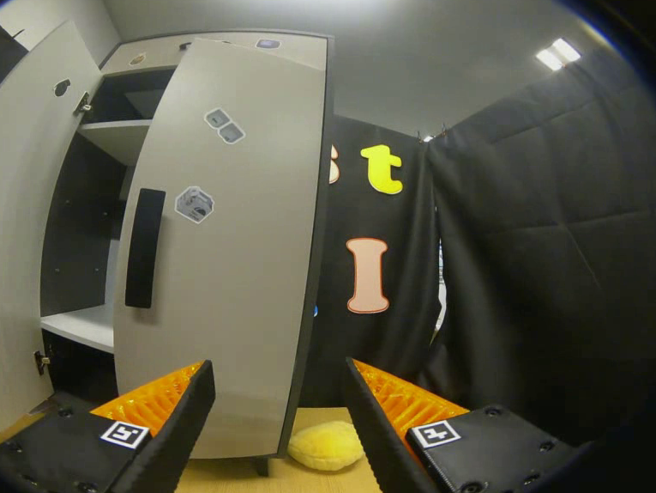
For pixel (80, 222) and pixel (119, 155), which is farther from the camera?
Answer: pixel (119, 155)
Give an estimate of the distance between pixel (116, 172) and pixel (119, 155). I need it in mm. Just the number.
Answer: 57
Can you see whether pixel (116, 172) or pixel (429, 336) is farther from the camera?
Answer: pixel (429, 336)
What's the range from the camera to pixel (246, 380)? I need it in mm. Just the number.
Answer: 337
